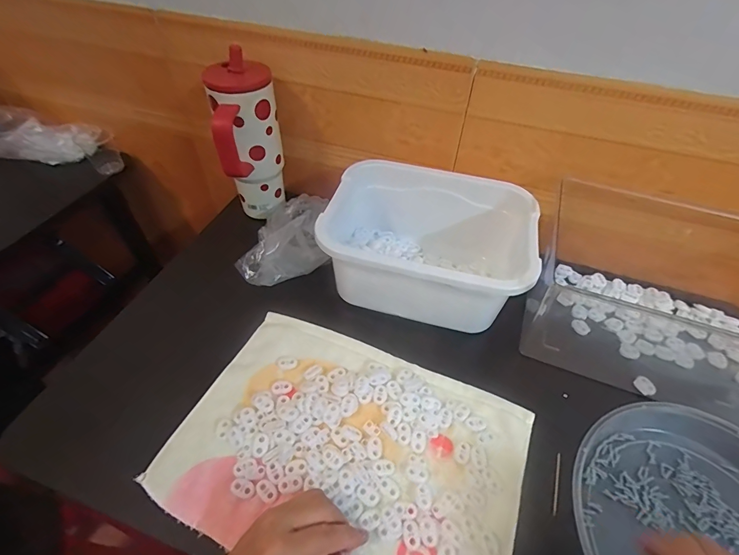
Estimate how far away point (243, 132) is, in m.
0.484
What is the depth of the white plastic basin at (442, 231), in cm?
49.2
